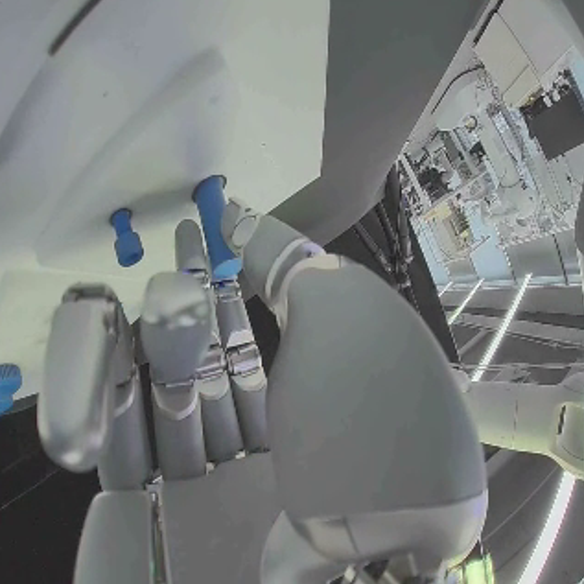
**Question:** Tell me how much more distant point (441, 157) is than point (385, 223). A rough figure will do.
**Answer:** 2270 millimeters

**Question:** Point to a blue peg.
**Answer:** (218, 227)

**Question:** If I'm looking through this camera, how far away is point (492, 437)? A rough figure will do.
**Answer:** 295 millimeters

